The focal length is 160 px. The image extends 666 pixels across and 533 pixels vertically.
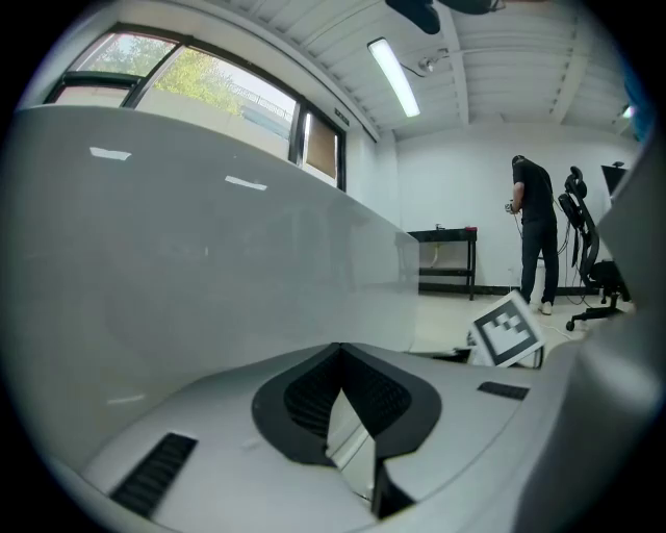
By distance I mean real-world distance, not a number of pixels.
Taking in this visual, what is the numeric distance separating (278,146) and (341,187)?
105.4 centimetres

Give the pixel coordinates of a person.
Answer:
(536, 234)

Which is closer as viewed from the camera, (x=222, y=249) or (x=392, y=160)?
(x=222, y=249)

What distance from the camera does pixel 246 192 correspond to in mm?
137

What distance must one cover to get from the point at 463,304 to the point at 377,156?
266.4cm

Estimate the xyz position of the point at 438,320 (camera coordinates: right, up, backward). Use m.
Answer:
(0.796, -0.439, -1.040)

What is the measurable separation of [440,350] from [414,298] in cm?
30.5

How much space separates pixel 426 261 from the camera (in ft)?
7.150

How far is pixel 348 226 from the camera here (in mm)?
273

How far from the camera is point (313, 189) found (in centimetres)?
20.7

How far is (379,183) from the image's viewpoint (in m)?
2.452

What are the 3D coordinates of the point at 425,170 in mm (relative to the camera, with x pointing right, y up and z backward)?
(1458, 1510, -2120)

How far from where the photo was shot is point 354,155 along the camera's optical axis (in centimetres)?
210.4

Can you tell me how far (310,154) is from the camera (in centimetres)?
171.5

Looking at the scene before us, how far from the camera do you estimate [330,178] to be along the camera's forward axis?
201.3cm

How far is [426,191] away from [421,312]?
1.932m

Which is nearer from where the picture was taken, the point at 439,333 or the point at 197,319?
the point at 197,319

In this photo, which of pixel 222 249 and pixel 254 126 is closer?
pixel 222 249

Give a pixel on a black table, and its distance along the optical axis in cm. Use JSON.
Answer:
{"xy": [450, 237], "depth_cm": 160.4}

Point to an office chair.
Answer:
(589, 264)
